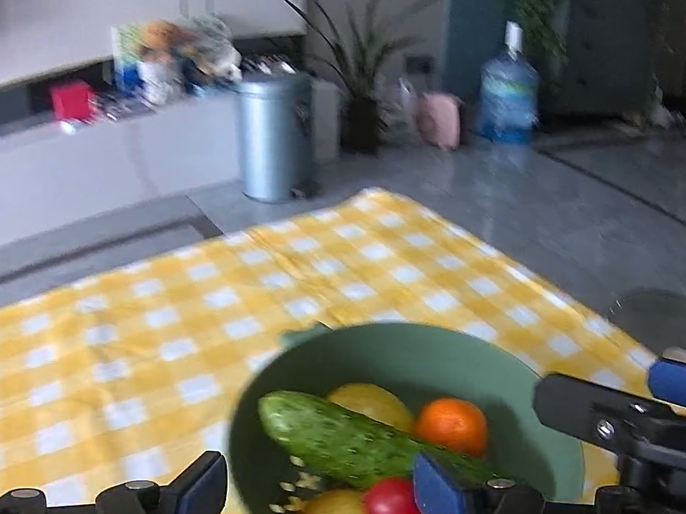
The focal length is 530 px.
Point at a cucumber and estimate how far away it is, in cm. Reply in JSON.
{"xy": [353, 441], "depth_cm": 26.2}
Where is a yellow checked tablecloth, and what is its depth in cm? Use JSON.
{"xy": [36, 374], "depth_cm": 41.8}
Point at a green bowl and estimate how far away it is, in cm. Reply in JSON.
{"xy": [458, 353], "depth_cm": 33.9}
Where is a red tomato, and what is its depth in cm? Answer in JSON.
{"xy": [391, 504], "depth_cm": 23.6}
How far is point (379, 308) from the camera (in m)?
0.493
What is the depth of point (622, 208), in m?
1.725
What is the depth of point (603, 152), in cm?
229.2
